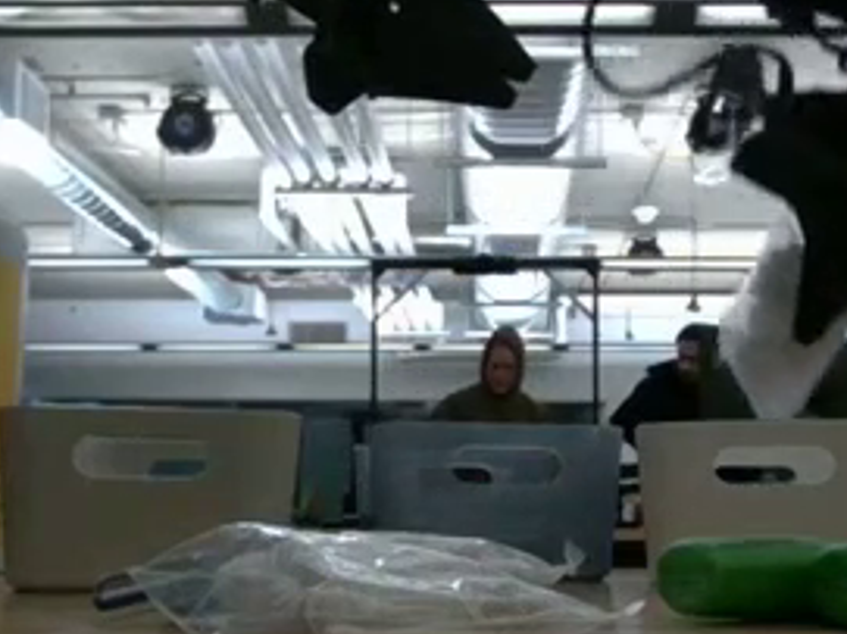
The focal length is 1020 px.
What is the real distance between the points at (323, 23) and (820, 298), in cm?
29.7
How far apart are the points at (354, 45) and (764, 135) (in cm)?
21.9
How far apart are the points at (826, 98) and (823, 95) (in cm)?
0.3
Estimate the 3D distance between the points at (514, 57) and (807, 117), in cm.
16.3
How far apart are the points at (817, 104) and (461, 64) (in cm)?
19.0
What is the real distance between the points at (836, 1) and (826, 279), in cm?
14.1
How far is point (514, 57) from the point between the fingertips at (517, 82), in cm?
2.5
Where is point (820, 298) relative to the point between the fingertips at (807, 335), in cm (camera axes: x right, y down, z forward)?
0.0, -1.9, -2.3
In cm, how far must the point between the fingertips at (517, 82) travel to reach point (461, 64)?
3.6
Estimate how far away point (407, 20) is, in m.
0.48
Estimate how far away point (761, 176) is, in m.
0.49
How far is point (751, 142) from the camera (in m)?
0.49
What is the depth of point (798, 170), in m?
0.47
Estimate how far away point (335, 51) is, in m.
0.57
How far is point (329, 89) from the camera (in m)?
0.57
